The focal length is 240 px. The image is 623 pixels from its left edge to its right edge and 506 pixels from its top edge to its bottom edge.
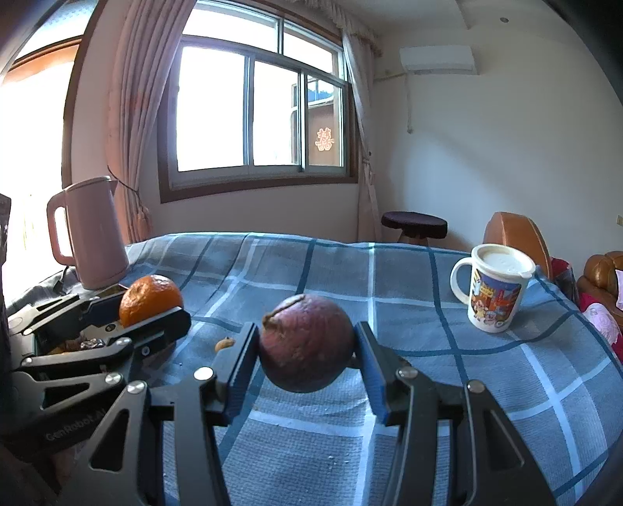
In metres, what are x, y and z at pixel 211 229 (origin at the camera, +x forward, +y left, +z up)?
(1.325, 0.549, 0.219)

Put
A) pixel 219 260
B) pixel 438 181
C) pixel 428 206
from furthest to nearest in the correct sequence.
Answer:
1. pixel 428 206
2. pixel 438 181
3. pixel 219 260

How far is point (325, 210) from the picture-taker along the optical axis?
6.775 feet

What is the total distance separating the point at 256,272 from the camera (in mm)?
386

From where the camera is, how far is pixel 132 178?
32.36 inches

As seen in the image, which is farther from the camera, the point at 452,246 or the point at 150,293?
the point at 452,246

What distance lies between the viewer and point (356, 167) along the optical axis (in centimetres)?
224.0

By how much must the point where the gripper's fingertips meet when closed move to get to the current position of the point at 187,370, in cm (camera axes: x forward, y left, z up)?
(7.5, 11.9, -6.9)

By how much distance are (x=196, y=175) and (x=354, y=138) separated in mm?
1636

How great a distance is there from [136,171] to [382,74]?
8.431 ft

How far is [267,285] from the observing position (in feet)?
1.182

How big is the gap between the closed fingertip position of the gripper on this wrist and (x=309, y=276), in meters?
0.242

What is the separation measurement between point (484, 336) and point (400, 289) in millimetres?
147

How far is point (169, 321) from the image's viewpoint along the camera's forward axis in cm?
11.5

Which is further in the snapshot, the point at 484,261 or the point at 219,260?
the point at 219,260

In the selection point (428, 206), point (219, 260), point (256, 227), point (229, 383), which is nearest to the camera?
point (229, 383)

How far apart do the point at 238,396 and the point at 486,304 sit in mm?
299

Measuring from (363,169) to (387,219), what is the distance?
0.668 m

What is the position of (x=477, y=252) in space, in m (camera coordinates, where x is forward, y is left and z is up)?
(0.256, -0.230, 0.019)

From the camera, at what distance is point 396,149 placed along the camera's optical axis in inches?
85.79

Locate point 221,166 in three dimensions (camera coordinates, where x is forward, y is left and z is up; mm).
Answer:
(1316, 507, 614)

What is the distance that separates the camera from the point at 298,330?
0.317ft

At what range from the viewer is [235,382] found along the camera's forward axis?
0.248 ft

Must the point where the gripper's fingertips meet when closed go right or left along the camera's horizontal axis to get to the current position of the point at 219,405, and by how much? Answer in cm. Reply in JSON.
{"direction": "left", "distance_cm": 2.9}

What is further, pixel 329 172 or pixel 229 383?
pixel 329 172

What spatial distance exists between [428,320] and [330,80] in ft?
7.552

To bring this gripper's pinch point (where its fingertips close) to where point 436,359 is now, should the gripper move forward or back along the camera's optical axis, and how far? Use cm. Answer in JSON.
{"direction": "forward", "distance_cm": 8.6}
